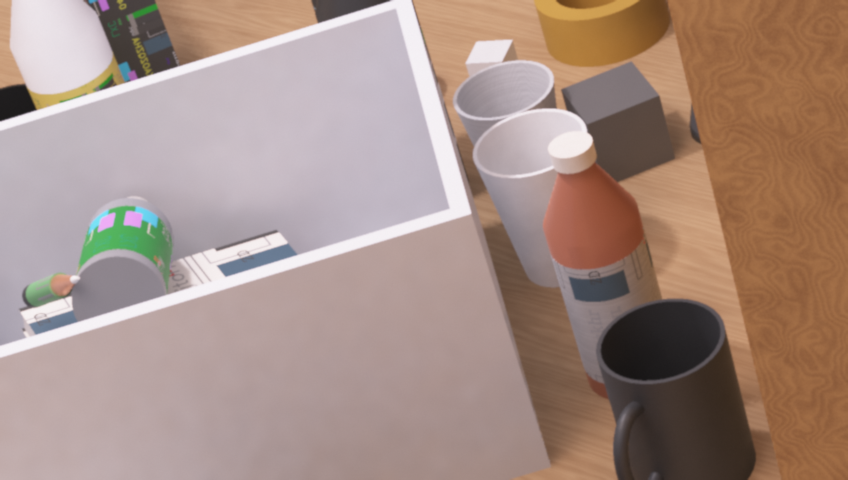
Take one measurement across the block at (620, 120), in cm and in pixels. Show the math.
Real size: about 8.7 cm
Edges: (601, 73), (641, 172)
Size in pixels = sqrt((641 - 601)^2 + (172 - 73)^2) = 107 px
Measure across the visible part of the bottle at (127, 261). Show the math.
Real size: about 6.4 cm
Edges: (81, 255), (170, 267)
Size in pixels = sqrt((170 - 81)^2 + (267 - 255)^2) = 90 px
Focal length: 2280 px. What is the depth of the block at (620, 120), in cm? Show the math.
Depth = focal length * real size / size in pixels = 2280 * 8.7 / 107 = 185.4 cm
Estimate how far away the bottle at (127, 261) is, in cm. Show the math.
Depth = focal length * real size / size in pixels = 2280 * 6.4 / 90 = 162.1 cm
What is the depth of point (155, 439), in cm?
150.3
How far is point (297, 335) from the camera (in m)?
1.472
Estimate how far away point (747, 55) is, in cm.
113.6
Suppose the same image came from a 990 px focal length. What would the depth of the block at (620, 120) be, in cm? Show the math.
Depth = focal length * real size / size in pixels = 990 * 8.7 / 107 = 80.5 cm
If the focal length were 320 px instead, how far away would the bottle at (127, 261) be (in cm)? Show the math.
Depth = focal length * real size / size in pixels = 320 * 6.4 / 90 = 22.8 cm
